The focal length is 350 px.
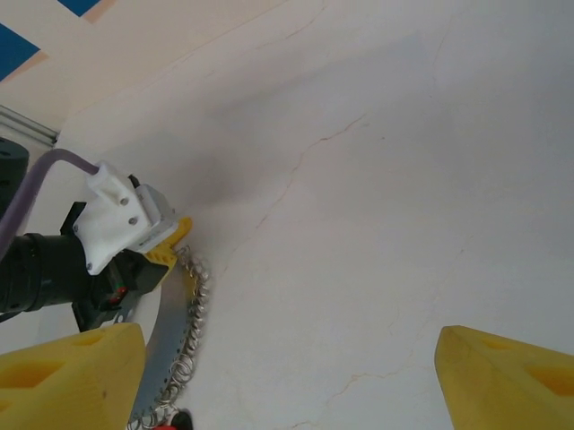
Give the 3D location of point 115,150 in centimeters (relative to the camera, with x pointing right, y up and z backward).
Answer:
(-28.3, 10.7, -58.4)

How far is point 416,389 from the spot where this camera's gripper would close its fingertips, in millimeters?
177

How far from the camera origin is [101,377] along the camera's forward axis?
7.5 centimetres

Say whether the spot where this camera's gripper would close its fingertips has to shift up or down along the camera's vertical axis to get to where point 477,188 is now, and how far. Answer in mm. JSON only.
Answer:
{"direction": "up", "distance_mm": 52}

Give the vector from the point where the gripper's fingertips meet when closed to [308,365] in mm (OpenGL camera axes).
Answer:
(16, -84, -180)

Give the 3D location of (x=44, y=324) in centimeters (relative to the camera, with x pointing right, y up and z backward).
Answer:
(-36.0, -16.4, -52.1)

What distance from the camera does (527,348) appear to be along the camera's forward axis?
0.250 ft

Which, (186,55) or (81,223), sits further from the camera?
(186,55)

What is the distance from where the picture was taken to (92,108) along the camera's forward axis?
0.705 meters

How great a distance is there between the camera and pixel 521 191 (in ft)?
0.765

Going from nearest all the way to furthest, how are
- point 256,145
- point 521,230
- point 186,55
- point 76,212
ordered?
point 521,230 → point 76,212 → point 256,145 → point 186,55

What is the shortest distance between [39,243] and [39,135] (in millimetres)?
692

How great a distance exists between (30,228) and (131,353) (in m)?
0.745

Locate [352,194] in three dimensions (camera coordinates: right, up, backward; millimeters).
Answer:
(58, 17, -304)

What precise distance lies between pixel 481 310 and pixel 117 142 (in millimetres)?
578

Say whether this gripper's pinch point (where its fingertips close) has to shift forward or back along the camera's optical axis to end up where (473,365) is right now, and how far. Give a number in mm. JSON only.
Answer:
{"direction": "back", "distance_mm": 17}

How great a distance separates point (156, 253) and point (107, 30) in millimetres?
396

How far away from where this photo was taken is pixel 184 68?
1.786 ft

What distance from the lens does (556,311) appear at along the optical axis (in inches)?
7.96

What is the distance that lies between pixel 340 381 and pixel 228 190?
0.747ft

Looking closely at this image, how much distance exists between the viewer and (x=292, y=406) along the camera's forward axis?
26.9 cm

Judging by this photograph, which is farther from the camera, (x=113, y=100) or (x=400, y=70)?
(x=113, y=100)

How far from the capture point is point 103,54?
22.63 inches

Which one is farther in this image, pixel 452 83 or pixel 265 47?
pixel 265 47

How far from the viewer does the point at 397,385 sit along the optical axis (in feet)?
0.770

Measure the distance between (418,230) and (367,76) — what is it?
165 millimetres

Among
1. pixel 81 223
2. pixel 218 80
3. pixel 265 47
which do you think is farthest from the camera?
pixel 218 80
